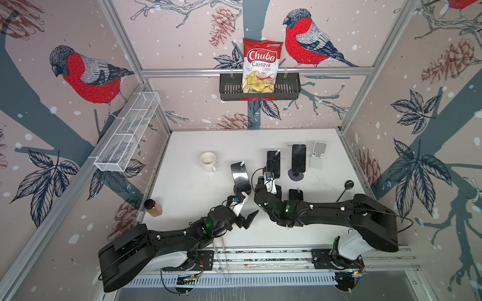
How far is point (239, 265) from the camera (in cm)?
73.8
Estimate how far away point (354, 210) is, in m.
0.469
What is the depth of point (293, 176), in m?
1.004
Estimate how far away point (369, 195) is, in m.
0.987
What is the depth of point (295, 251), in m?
0.777
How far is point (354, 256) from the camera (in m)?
0.610
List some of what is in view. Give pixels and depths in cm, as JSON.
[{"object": "tall black phone", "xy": [298, 161], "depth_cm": 94.3}, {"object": "aluminium front rail", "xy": [299, 261], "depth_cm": 75.8}, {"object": "grey round base stand", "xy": [296, 176], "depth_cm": 100.1}, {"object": "large black reflective phone", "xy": [239, 171], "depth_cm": 87.6}, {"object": "white ceramic mug", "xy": [207, 159], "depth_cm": 100.2}]
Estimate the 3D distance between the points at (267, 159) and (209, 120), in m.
0.515
